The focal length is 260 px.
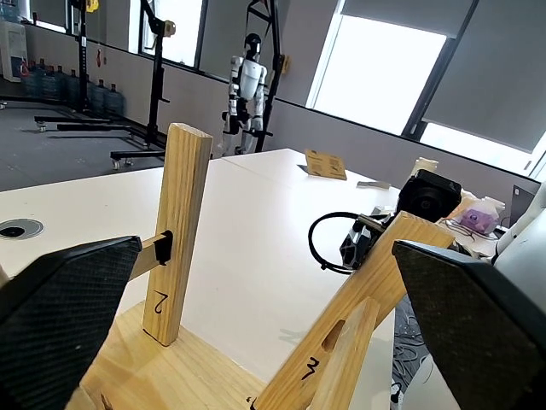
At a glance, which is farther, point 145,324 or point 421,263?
point 145,324

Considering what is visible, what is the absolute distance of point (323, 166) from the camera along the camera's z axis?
1.159 m

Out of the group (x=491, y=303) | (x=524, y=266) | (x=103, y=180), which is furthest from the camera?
(x=103, y=180)

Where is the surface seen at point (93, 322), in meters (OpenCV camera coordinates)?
(-0.050, 0.028, 0.072)

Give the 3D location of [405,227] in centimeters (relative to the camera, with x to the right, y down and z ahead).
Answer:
(9.0, 0.3, 17.7)

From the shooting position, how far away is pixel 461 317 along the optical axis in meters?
0.066

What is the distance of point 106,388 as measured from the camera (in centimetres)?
22.0

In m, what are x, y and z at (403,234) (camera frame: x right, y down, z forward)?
(0.089, 0.008, 0.177)

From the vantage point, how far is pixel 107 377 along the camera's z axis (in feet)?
0.747

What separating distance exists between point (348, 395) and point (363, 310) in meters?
0.057

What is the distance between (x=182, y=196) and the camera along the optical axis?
0.208 meters

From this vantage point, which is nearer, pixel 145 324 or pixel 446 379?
pixel 446 379

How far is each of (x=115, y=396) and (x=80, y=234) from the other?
0.287 metres

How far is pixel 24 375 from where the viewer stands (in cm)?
5.3

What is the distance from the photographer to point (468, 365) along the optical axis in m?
0.064

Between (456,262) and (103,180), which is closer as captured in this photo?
(456,262)

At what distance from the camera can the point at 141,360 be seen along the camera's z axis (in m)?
0.248

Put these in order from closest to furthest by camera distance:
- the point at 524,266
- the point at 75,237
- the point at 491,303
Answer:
the point at 491,303
the point at 524,266
the point at 75,237

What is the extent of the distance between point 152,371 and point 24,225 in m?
0.329

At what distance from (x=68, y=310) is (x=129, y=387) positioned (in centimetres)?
21.6

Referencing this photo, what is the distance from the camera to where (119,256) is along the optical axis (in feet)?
0.276

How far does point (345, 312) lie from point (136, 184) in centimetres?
57.3

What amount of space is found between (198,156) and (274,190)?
2.082 ft
